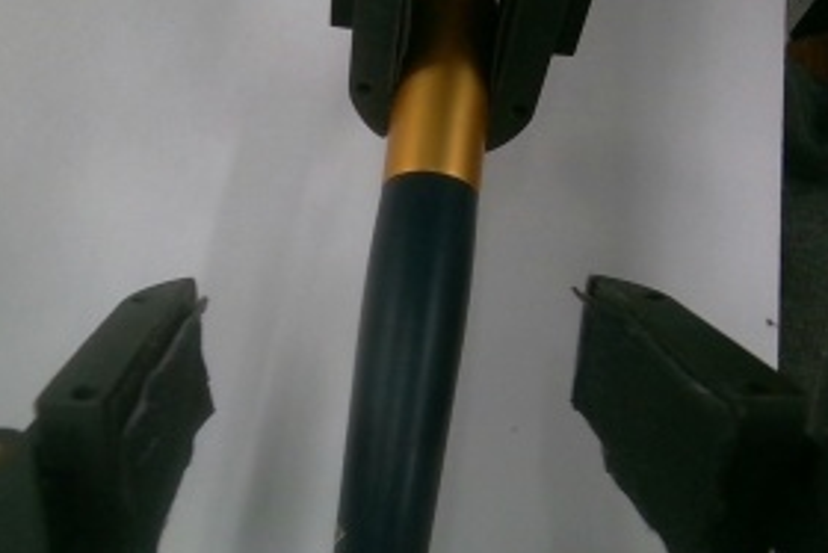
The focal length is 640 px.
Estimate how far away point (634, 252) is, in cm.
17.0
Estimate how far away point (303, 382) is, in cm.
15.5
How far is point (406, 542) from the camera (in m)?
0.08
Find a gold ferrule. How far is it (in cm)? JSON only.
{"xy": [439, 119], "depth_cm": 10.5}
